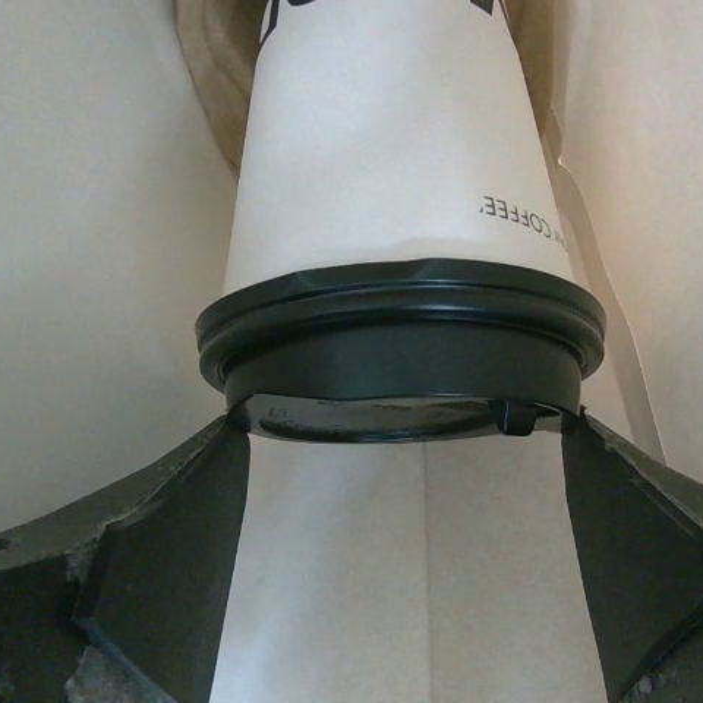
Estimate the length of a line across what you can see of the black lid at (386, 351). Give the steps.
Real span ≈ 8.6 cm
Opposite edges: (201, 361), (602, 340)
Span in pixels = √((602 - 201)² + (361 - 340)²) = 402 px
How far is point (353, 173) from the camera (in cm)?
13.5
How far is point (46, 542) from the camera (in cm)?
7.5
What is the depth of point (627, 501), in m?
0.104
